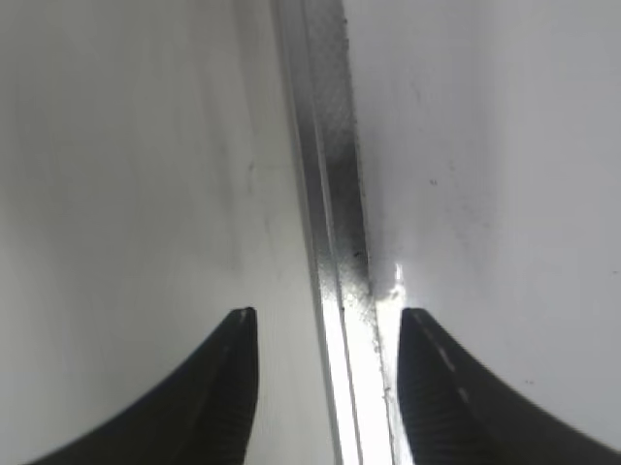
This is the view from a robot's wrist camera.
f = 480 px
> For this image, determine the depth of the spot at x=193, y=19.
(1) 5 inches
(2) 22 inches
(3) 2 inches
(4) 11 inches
(1)
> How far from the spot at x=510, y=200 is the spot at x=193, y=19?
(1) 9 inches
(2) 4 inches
(2)
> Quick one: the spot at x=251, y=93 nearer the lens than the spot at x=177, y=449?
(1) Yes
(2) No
(2)
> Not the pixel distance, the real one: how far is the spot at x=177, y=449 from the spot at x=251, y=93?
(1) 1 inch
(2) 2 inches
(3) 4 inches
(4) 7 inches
(3)
